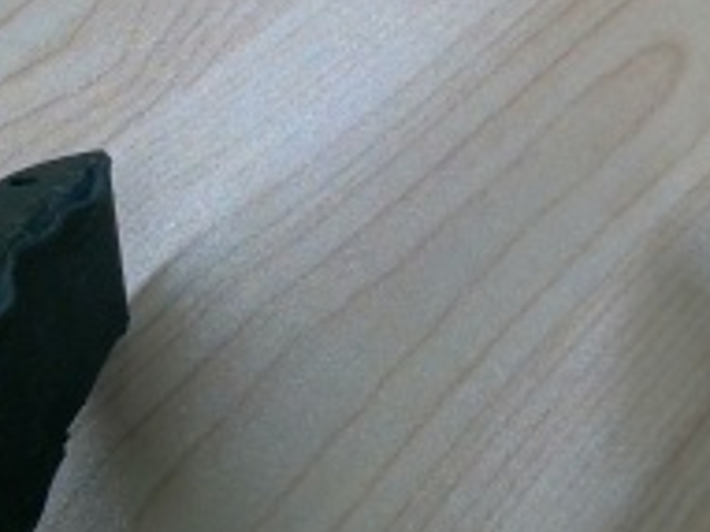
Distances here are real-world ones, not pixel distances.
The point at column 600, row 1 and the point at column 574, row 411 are 0.062 m apart.
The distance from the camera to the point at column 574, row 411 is 0.098 m.
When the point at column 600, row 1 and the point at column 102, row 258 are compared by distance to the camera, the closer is the point at column 102, row 258.
